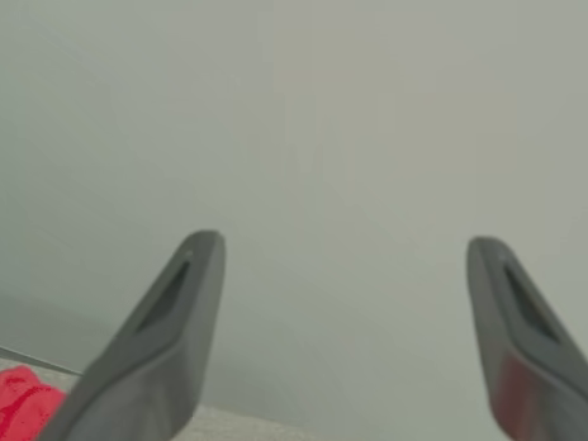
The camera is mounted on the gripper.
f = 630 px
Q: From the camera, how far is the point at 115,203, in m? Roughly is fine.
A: The camera is separated from the point at 115,203 by 0.51m.
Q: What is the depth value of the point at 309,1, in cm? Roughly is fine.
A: Seen from the camera, the point at 309,1 lies at a depth of 41cm.
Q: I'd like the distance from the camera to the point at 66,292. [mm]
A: The depth of the point at 66,292 is 563mm.
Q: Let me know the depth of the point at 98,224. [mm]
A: The point at 98,224 is at a depth of 519mm.
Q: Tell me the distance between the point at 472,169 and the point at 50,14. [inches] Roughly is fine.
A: The direct distance between the point at 472,169 and the point at 50,14 works out to 13in.
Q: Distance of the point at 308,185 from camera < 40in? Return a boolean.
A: True
